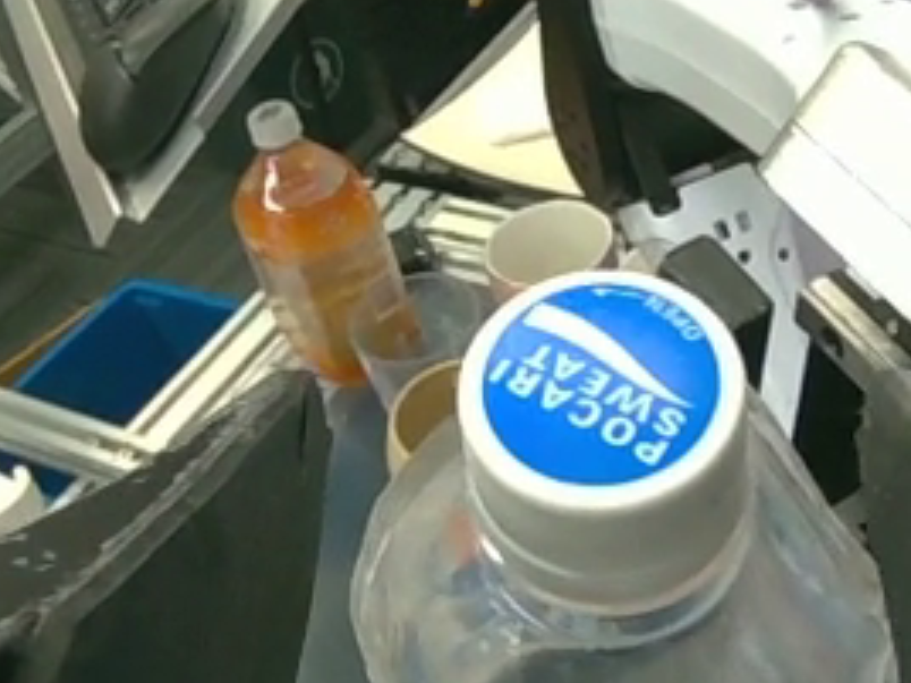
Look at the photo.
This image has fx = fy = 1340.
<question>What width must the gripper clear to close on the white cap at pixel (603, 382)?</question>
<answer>2.7 cm</answer>
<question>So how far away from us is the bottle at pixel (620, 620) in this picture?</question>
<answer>14.0 cm</answer>
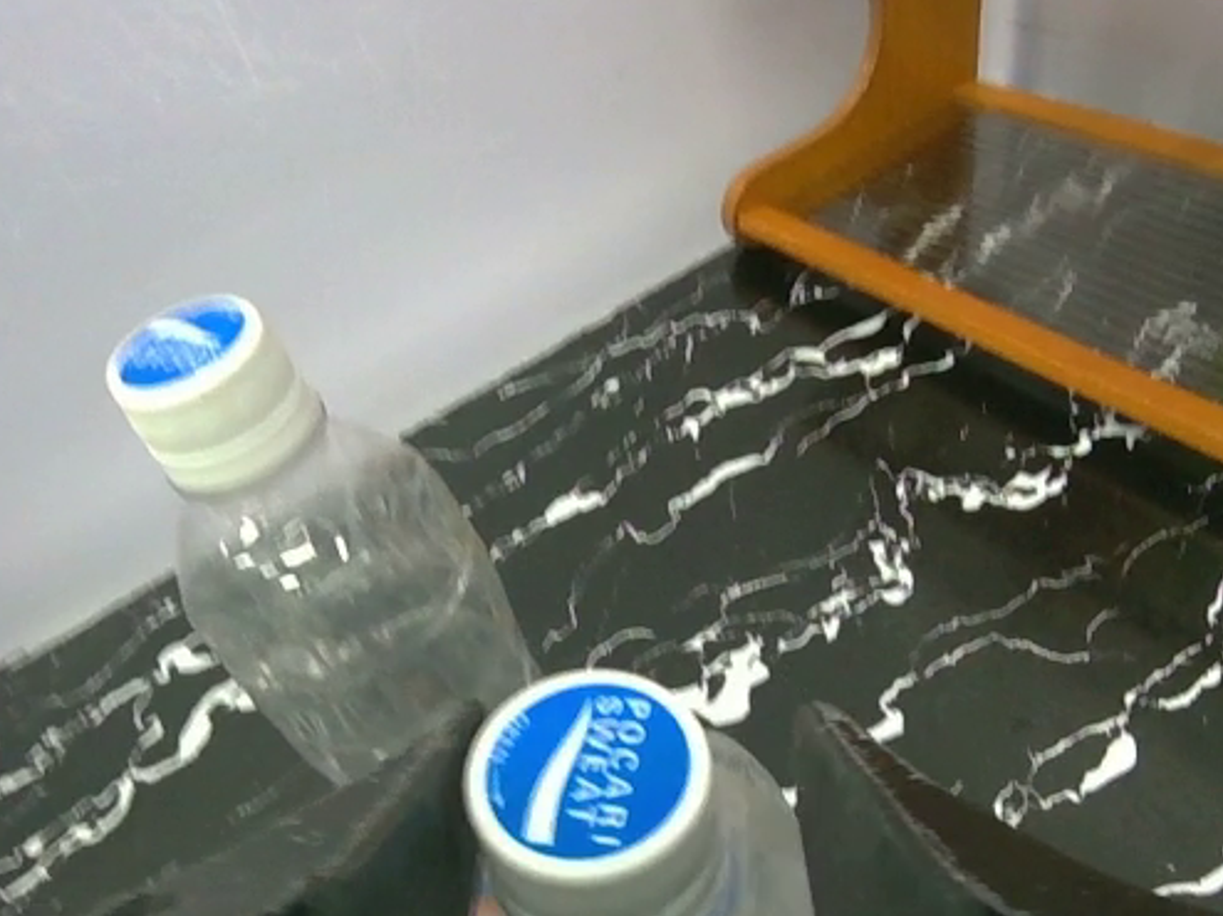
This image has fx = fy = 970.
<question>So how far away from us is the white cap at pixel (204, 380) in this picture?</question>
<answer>16.4 cm</answer>
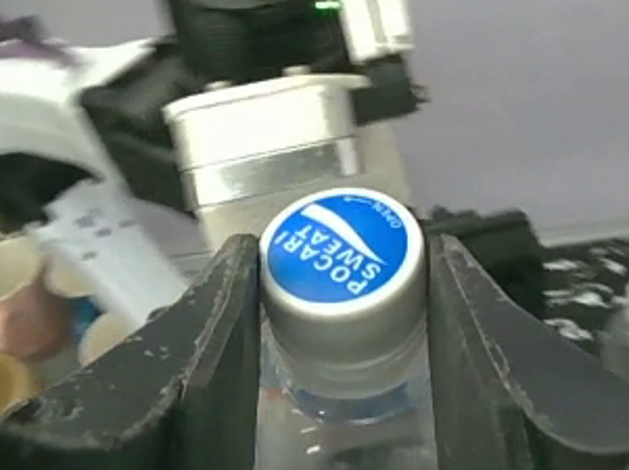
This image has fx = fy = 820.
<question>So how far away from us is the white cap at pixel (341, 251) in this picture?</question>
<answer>12.7 cm</answer>
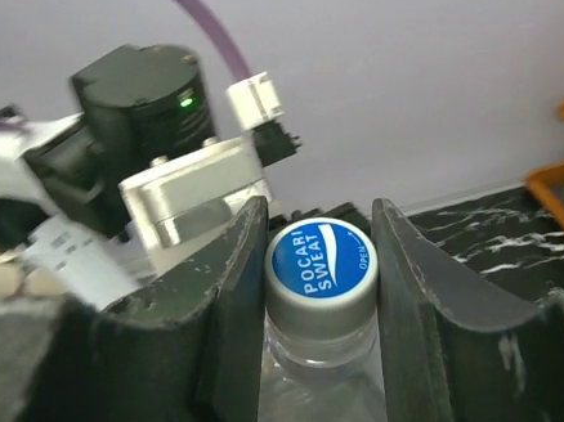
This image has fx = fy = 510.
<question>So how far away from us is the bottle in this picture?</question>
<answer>13.1 cm</answer>
